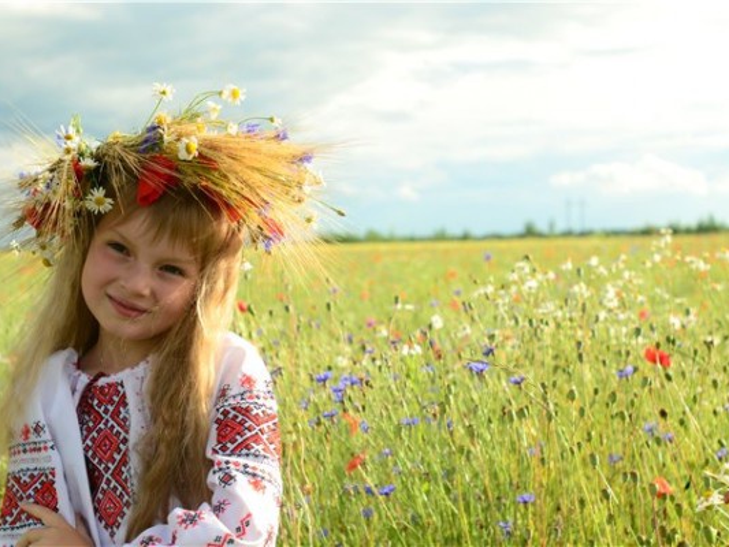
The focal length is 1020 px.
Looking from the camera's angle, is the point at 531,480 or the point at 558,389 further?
the point at 558,389

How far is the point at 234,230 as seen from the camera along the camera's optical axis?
2.67 meters

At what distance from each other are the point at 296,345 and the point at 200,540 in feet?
5.36

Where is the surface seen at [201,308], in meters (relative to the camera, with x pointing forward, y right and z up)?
(2.62, -0.42, -0.09)

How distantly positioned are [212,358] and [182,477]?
1.01ft

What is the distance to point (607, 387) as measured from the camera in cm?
360

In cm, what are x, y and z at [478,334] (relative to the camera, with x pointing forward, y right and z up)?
(457, 51, -27)

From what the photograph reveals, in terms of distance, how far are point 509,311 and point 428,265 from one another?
10027 mm

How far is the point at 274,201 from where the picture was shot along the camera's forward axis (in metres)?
2.63

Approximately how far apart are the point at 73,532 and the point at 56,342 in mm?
587

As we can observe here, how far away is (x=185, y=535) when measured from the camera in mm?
2307

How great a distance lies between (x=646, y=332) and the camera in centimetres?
450

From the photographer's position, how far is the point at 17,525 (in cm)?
265

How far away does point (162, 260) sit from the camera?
2575 millimetres

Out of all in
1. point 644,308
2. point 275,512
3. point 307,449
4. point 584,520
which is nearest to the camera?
point 275,512

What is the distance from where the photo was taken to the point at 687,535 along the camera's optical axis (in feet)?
8.97

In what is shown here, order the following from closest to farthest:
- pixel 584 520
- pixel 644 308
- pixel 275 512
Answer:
1. pixel 275 512
2. pixel 584 520
3. pixel 644 308

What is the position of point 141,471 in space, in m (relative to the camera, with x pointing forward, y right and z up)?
(2.55, -0.55, -0.49)

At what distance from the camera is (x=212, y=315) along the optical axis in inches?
104

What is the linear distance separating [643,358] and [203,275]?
1951 mm

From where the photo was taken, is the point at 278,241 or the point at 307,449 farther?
the point at 307,449

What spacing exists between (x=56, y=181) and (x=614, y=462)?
1.83 meters

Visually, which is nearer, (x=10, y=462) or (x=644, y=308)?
(x=10, y=462)
